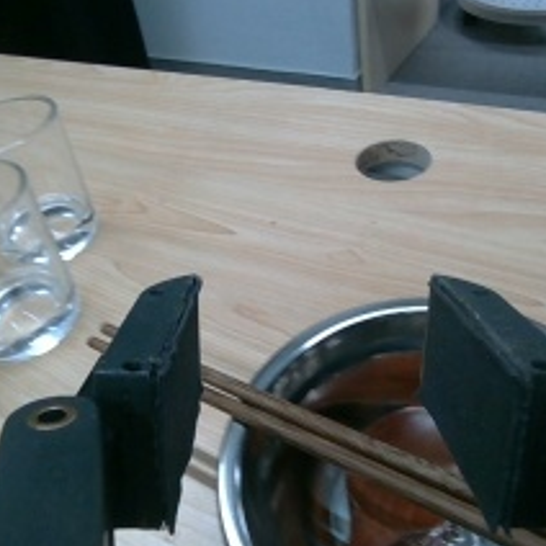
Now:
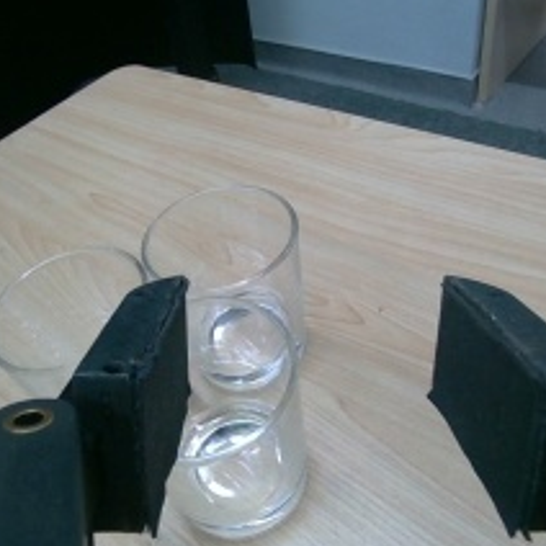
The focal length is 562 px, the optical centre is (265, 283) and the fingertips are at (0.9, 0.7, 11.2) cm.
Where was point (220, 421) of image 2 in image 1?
[12, 283]
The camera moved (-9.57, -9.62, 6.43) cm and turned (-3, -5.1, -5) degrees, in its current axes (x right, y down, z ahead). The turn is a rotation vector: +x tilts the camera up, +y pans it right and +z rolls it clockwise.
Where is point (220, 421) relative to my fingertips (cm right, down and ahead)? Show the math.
Same point in image 1: (12, 283)
Lens distortion: small
Corrected for the turn = (12, 283) rotated by (3, 5.1, 5) degrees = (72, 235)
Shift in y = 235 - 421 = -186 px
Pixels from centre = 235 - 283 = -48 px
Depth = (focal length × move down - pixels from centre × move ahead) / shift = (562 × (-9.62) - (-48) × 6.43) / (-186) = (-5406.44 - (-308.64)) / (-186) = -5097.8 / (-186) = 27.4 cm
Right of the camera = (x - centre x) × depth / focal length = (220 - 265) × 27.4 / 562 = -2.2 cm
Down from the camera = (y - centre y) × depth / focal length = (421 - 283) × 27.4 / 562 = 6.7 cm
From the fingertips = (right, down, depth) - fingertips = (-2.2, 6.7, 27.4) - (0.9, 0.7, 11.2) = (-3.1, 6.0, 16.2) cm
Would closing now pinch that exact spot? no
